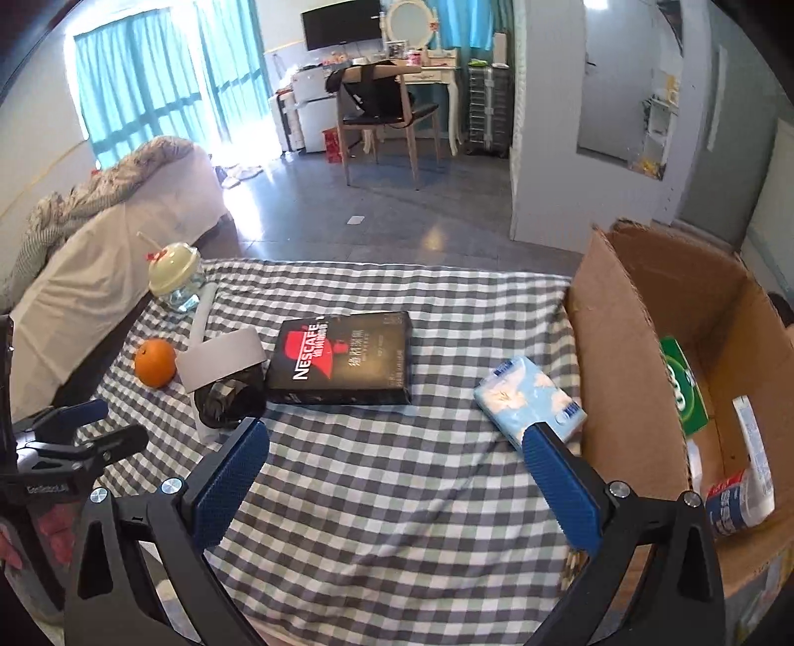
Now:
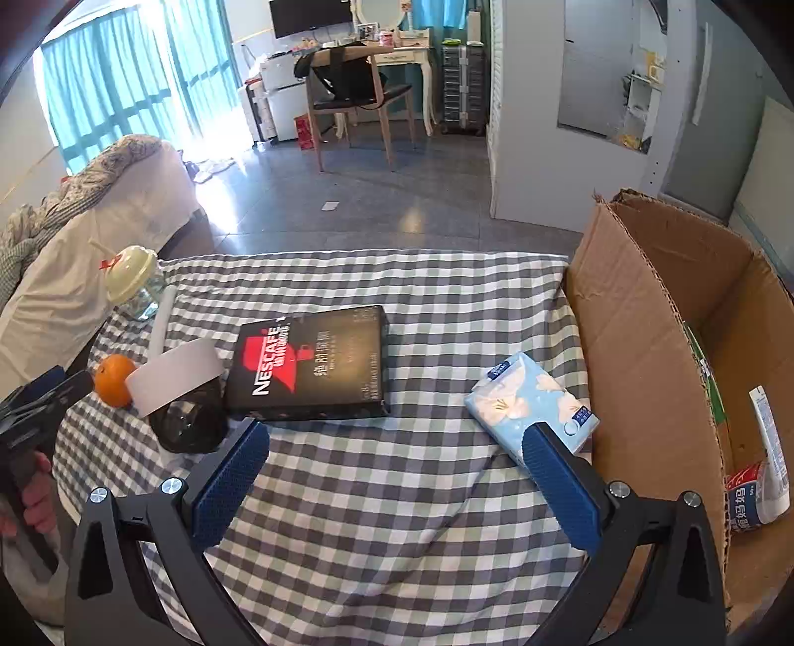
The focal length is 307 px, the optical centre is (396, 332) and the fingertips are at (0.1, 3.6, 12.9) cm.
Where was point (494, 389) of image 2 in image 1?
[498, 383]
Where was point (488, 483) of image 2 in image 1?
[490, 464]
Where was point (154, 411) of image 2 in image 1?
[199, 388]
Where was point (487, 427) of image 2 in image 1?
[491, 416]
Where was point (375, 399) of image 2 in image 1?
[400, 386]
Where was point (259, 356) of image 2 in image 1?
[299, 348]
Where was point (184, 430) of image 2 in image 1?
[224, 408]
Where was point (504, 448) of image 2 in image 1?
[505, 435]
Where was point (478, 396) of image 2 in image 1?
[484, 389]
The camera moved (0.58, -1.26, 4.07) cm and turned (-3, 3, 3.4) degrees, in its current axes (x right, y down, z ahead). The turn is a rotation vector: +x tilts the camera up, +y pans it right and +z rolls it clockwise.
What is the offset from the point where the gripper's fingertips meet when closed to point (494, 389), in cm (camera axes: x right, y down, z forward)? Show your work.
In image 1: (498, 383)
Lens distortion: small
Without the rotation = (498, 383) rotated by (3, -3, -3.4) degrees = (482, 360)
Parallax in y = 360 − 389 = -29 px
Pixels from centre = 360 − 332 = 28 px
Depth = (focal length × move down − pixels from centre × move ahead) ÷ parallax = (307 × (-1.26) − 28 × 4.07) ÷ (-29) = (-386.82 − 113.96) ÷ (-29) = -500.78 ÷ (-29) = 17.3 cm
Right of the camera ≈ 5.8 cm
Down from the camera ≈ 3.3 cm
Offset = (right, down, depth) − fingertips = (5.8, 3.3, 17.3) − (0.1, 3.6, 12.9) = (5.7, -0.3, 4.4) cm
Between the fingers? no
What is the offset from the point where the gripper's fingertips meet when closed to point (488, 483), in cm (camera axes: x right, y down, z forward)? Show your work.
In image 1: (490, 464)
Lens distortion: too large to triangulate
Estimated depth ≈ 16.5 cm
Right of the camera ≈ 5.6 cm
Down from the camera ≈ 9.2 cm
Offset = (right, down, depth) − fingertips = (5.6, 9.2, 16.5) − (0.1, 3.6, 12.9) = (5.5, 5.6, 3.6) cm
Between the fingers? no
